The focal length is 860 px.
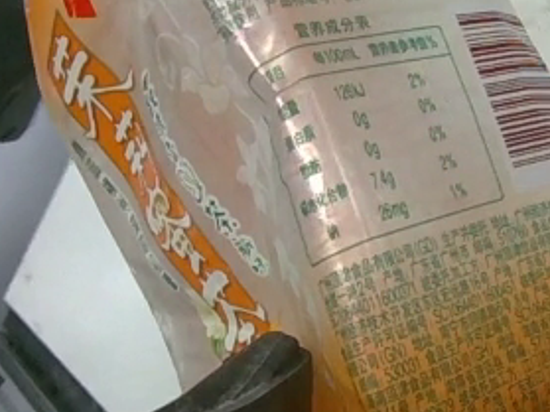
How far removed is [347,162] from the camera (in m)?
0.12

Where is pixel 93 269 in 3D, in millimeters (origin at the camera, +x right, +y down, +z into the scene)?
(-128, 47, 675)

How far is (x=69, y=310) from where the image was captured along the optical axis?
681mm

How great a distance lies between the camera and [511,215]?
12.6 cm

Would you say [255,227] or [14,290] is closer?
[255,227]

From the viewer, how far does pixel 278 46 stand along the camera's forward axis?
0.13 metres

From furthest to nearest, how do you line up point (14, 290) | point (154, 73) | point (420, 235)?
point (14, 290), point (154, 73), point (420, 235)

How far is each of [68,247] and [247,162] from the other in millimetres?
612

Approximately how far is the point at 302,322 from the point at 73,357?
21.20 inches

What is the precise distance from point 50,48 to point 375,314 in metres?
0.10

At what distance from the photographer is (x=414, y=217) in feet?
0.41

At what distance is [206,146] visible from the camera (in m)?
0.15

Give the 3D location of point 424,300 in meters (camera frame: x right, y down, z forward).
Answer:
(0.021, 0.013, 0.120)

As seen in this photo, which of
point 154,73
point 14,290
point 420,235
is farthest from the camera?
point 14,290

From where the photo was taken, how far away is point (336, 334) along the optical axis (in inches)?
4.73

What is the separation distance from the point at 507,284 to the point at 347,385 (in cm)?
2.8

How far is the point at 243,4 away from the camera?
0.436 feet

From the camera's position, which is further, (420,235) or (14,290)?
(14,290)

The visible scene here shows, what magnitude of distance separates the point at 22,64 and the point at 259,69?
0.19 metres

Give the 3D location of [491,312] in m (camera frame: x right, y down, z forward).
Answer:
(0.031, 0.015, 0.121)

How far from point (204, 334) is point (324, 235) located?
0.191 ft

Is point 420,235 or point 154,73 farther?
point 154,73

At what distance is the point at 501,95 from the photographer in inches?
5.31
